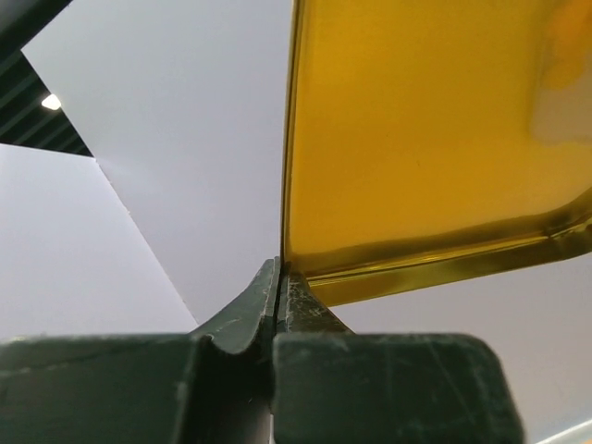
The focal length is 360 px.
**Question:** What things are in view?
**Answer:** Dark gripper fingers, a shiny gold tray-like object, pale flat surfaces, a dark striped area and a small bright light.

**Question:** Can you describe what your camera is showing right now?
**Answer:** My dark gripper fingers are at the edge of a shiny gold, tray-like object, seen against a pale ceiling or wall.

**Question:** camera to the gold underside at pixel (435, 129) distance pls
Round it.
**Answer:** Its depth is about 15 centimetres.

**Question:** the depth at the point at (39, 128)? Round it.
**Answer:** Roughly 256 centimetres.

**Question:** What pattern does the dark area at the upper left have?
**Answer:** Parallel stripes or slats

